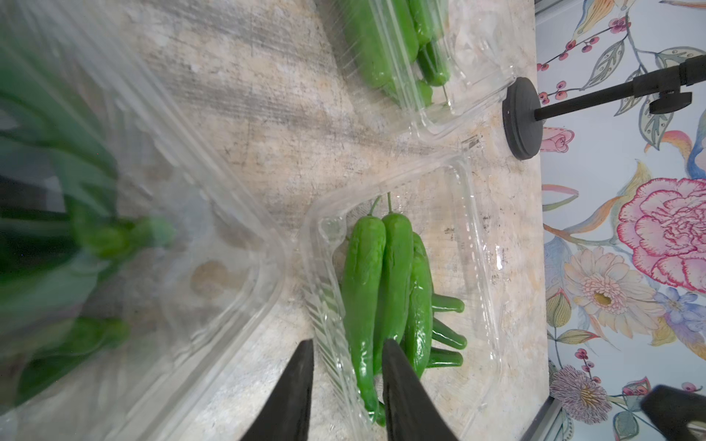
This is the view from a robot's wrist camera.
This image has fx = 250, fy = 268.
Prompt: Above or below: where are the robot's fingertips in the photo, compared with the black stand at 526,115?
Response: below

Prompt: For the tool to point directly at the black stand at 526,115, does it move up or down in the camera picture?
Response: up

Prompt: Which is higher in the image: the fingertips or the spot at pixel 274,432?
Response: the fingertips

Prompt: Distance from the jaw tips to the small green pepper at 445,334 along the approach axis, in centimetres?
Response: 5.5

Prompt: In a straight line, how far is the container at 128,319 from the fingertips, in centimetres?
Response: 9.3

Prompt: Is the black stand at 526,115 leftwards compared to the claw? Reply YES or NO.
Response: NO

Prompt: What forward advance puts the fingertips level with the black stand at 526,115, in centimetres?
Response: 30.7

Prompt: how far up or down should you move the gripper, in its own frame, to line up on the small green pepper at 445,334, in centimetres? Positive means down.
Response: 5.8

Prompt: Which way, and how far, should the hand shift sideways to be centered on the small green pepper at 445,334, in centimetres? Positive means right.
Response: 6.6

